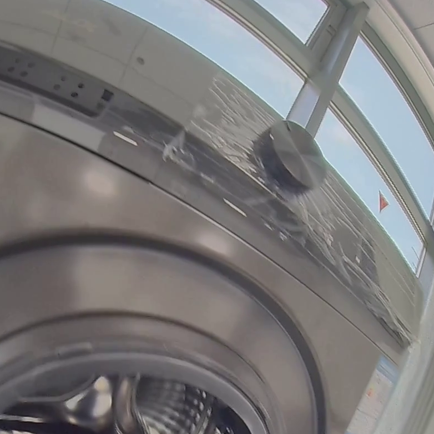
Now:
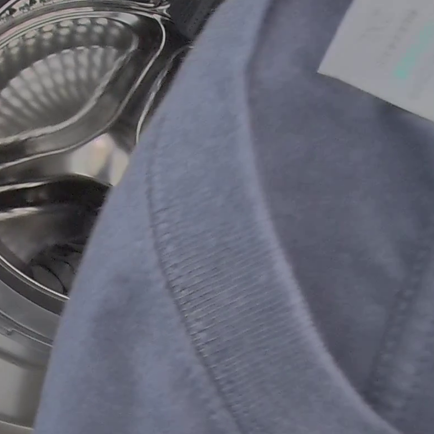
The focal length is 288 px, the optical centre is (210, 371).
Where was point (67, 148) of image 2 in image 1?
[57, 394]
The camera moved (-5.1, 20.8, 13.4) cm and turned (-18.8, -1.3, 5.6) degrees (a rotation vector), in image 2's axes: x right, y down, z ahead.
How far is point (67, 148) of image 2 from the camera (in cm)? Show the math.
In image 1: (57, 394)
Lens distortion: too large to triangulate
Depth ≈ 29.0 cm
